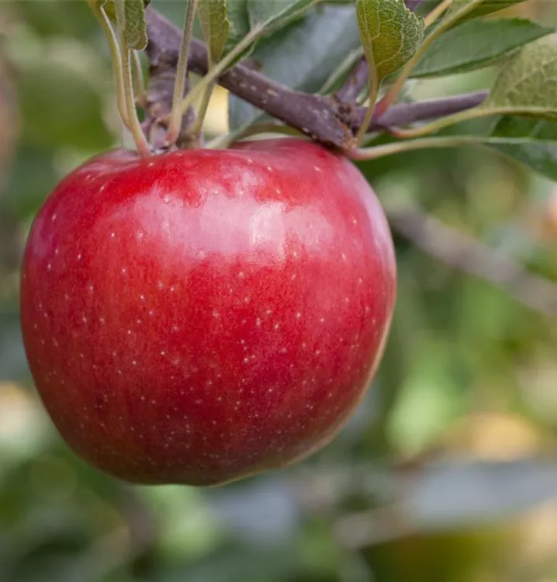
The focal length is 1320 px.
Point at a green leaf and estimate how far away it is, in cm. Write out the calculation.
Position in the image: (477, 46)
Edge pixels: (412, 72), (553, 29)
Apparent size = sqrt((553 - 412)^2 + (72 - 29)^2) = 147 px
Actual size: about 3.3 cm
Distance from the camera = focal length * actual size / apparent size = 1320 * 3.3 / 147 = 29.6 cm
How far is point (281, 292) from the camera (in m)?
0.261
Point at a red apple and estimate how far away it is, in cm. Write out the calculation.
Position in the image: (207, 306)
Edge pixels: (33, 375), (390, 238)
Apparent size = sqrt((390 - 33)^2 + (375 - 238)^2) = 382 px
Actual size: about 7.7 cm
Distance from the camera = focal length * actual size / apparent size = 1320 * 7.7 / 382 = 26.6 cm
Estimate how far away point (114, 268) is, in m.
0.258
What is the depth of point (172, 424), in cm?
26.9
